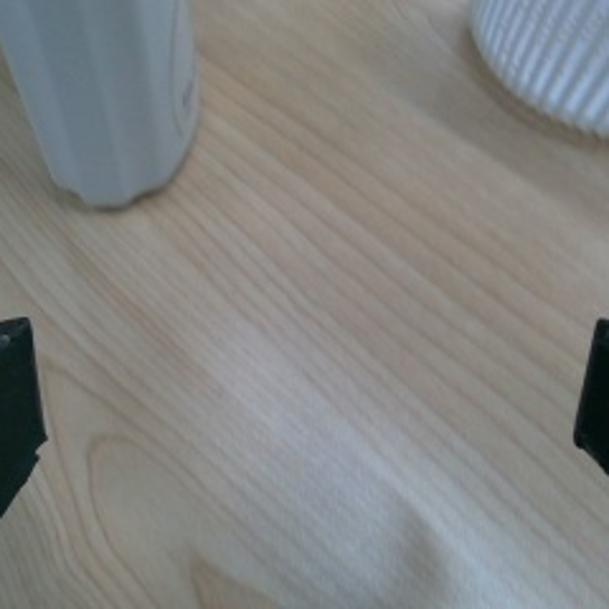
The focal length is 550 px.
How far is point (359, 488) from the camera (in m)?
0.144
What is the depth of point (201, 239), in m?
0.189
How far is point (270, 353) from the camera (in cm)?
16.5
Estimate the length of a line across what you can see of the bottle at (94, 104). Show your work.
Real span: about 5.9 cm
Edge pixels: (24, 104), (196, 104)
Apparent span = 196 - 24 = 172 px
